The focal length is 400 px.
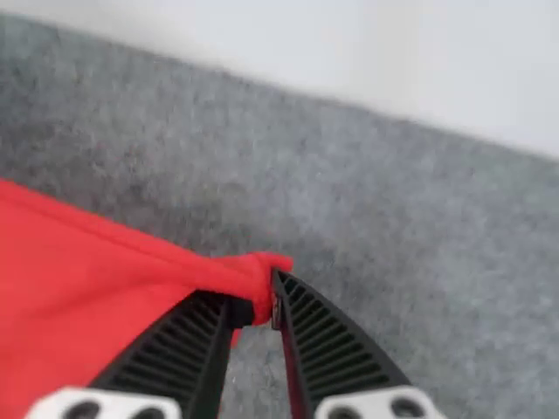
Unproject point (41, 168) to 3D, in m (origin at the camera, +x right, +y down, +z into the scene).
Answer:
(-0.132, -0.021, 0.225)

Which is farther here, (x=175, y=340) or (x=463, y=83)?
(x=463, y=83)

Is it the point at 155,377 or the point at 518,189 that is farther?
the point at 518,189

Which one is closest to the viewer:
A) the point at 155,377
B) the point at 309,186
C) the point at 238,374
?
the point at 155,377

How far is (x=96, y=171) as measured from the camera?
231 millimetres

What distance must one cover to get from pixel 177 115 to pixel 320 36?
0.339 feet

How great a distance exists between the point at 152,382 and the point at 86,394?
1.3 cm

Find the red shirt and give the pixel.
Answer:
(106, 289)

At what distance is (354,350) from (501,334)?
0.185 metres

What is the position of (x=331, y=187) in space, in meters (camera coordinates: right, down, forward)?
(0.036, -0.012, 0.256)

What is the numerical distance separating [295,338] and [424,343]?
0.153m

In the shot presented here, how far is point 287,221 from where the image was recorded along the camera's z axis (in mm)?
240

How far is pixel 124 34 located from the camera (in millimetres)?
267

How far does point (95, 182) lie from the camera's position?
22.8cm

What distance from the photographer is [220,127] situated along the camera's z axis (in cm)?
26.0

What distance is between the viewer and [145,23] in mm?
258

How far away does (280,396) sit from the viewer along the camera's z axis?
0.198 m

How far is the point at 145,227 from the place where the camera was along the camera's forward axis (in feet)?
0.728
